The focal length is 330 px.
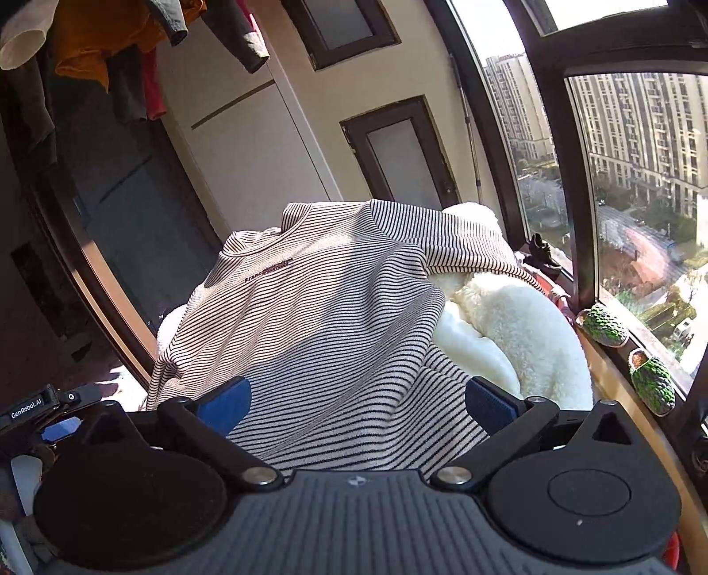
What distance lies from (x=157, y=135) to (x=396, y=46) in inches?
50.35

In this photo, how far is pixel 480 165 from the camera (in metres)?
1.508

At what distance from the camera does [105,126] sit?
3.852 ft

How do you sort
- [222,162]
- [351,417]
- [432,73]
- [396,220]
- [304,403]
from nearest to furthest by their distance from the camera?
[351,417]
[304,403]
[396,220]
[432,73]
[222,162]

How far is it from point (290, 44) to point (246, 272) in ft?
4.941

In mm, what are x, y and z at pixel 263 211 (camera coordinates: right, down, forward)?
(-485, -456, 1623)

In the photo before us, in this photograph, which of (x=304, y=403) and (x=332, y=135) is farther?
(x=332, y=135)

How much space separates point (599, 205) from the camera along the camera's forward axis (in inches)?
33.87

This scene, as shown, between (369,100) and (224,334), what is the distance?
146.1 cm

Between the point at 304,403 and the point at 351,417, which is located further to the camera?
the point at 304,403

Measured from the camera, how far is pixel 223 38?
779 millimetres

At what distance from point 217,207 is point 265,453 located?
5.553 ft

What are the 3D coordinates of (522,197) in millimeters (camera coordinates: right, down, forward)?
(859, -532, 1511)

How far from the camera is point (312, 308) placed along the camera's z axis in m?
0.284

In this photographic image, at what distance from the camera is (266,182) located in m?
1.548

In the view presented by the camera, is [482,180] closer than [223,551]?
No

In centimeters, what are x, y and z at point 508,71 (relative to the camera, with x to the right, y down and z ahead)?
(62.4, -94.0, 102.1)

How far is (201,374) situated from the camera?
295 mm

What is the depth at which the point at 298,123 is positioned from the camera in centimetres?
141.3

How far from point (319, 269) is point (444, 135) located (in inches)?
57.27

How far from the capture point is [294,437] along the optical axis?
0.539ft

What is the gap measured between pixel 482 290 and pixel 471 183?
4.887 feet

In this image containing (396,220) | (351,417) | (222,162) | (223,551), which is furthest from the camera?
(222,162)
